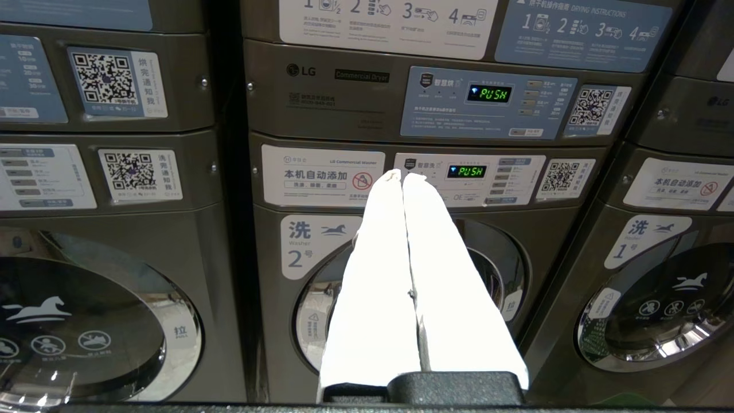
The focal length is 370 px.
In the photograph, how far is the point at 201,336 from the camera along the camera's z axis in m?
0.789

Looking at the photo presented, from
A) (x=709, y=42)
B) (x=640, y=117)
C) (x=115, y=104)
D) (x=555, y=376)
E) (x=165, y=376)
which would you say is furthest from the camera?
(x=555, y=376)

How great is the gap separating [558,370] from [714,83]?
0.820 meters

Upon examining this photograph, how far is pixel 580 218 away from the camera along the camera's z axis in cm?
82.8

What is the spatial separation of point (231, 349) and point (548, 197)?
2.478 feet

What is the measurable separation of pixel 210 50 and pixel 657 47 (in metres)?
0.687

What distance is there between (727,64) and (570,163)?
0.897 ft

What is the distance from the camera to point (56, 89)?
0.472m

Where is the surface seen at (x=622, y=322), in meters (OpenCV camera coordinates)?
(0.681, 0.296, 0.979)

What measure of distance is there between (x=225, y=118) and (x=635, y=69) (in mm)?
666

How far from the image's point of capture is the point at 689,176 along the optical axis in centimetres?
72.3

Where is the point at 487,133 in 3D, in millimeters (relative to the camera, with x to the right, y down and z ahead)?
(198, -125, 606)

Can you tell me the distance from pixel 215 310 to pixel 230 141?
0.362 metres

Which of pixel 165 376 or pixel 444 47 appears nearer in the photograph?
pixel 444 47

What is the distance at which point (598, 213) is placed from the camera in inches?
31.34

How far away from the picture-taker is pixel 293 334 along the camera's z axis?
83.1 centimetres

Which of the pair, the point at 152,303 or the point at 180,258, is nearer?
the point at 180,258

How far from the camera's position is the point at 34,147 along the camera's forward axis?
19.91 inches

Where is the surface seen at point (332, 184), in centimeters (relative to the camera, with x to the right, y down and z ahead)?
(-5.4, -4.3, 61.7)

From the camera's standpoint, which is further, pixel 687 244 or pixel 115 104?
pixel 687 244

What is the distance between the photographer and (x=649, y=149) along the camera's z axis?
0.700 meters

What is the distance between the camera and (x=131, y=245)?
63.0 centimetres

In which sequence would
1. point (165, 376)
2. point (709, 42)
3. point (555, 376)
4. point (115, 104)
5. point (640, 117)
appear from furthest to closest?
point (555, 376) > point (165, 376) > point (640, 117) > point (709, 42) > point (115, 104)
